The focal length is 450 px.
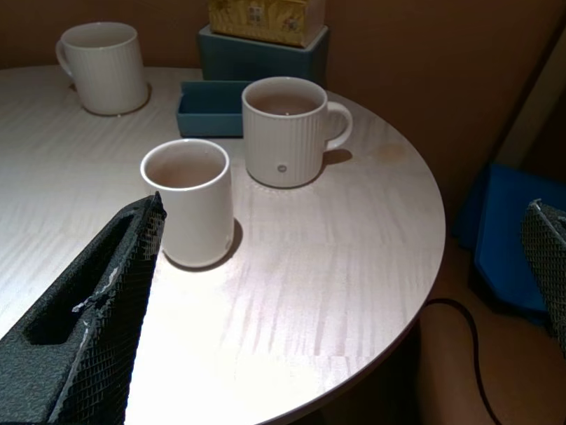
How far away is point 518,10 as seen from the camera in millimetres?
576

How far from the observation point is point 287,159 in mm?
483

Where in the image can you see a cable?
[480,388]

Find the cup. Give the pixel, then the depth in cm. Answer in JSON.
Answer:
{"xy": [190, 201], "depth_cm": 36.9}

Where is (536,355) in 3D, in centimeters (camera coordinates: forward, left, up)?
(62.7, -36.7, -20.8)

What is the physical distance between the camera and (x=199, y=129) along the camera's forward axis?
1.854 ft

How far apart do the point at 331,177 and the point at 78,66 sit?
1.124 feet

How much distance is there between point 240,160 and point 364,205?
0.517 ft

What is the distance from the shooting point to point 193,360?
1.187 feet

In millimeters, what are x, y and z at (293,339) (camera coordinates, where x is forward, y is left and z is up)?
(370, -8, -105)

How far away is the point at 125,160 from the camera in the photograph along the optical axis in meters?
0.526

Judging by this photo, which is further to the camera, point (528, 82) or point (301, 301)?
point (528, 82)

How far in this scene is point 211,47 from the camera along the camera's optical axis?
616mm

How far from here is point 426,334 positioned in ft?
2.229

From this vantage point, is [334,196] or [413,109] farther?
[413,109]

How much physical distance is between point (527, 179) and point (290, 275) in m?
0.496

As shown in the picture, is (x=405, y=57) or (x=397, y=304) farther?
(x=405, y=57)

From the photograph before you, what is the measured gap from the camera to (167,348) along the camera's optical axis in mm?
370

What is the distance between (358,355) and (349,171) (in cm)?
23.2
